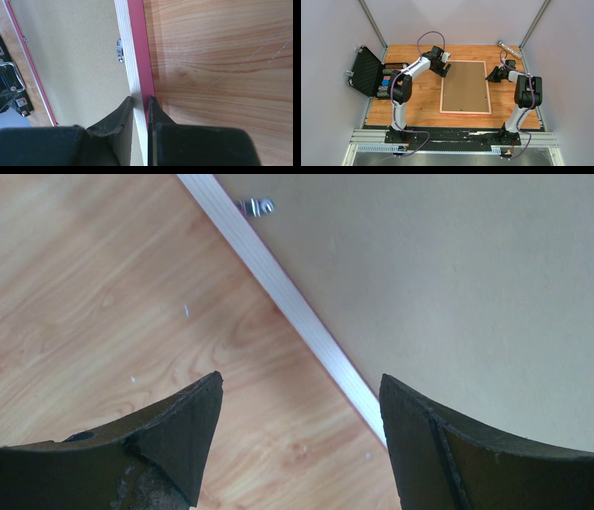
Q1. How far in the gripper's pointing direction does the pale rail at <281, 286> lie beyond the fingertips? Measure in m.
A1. 0.055 metres

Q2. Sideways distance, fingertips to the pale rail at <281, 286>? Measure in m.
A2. left 0.011 metres

